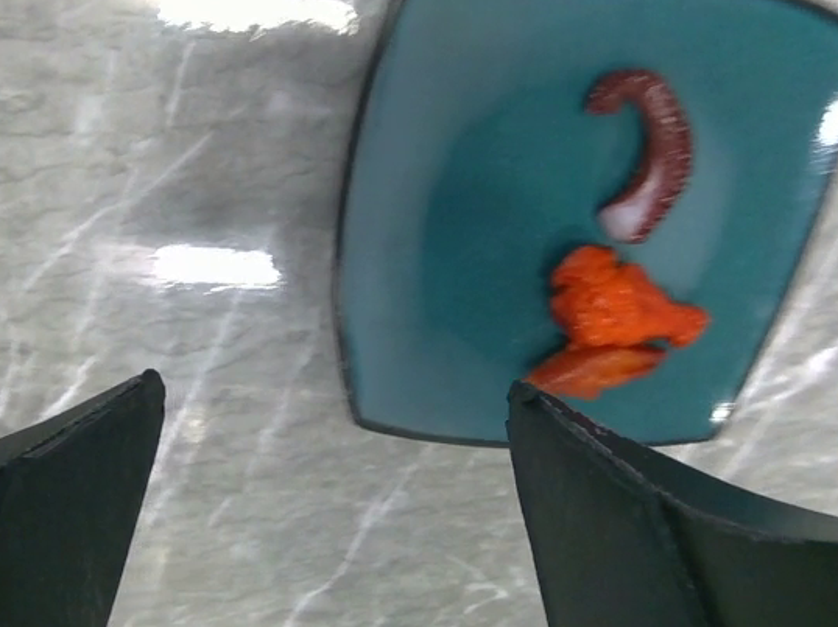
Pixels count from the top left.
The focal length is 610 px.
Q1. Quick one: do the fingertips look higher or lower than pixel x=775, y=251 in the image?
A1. Lower

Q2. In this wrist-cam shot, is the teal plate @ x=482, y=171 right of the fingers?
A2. Yep

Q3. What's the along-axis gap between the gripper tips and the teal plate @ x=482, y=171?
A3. 0.101 m

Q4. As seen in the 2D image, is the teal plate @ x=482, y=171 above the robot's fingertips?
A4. Yep

